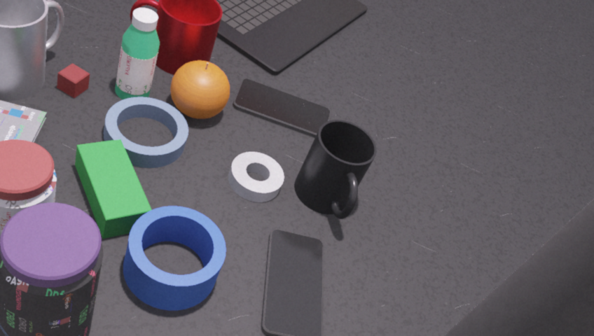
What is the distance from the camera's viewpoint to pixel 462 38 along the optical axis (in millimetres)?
1270

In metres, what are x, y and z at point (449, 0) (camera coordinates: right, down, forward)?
(0.324, -0.357, 1.364)

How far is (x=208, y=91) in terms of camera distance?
832 mm

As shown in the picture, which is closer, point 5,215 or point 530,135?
point 5,215

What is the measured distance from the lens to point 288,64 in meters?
1.015

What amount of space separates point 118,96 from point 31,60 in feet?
0.411

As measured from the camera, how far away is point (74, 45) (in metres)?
0.904

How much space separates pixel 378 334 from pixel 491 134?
18.92 inches

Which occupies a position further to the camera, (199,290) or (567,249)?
(199,290)

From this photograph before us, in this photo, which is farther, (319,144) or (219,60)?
(219,60)

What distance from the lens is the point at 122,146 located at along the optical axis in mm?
758

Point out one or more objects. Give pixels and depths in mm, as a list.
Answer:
- phone (280, 107): 939 mm
- jar (49, 271): 497 mm

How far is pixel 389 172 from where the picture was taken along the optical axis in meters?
0.930

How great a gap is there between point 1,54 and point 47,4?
81 mm

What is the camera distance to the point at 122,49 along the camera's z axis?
81.2 centimetres

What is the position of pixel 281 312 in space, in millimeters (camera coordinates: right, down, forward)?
(-17, 159, 704)

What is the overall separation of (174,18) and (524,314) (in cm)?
64.6

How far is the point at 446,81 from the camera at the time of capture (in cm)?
114.4
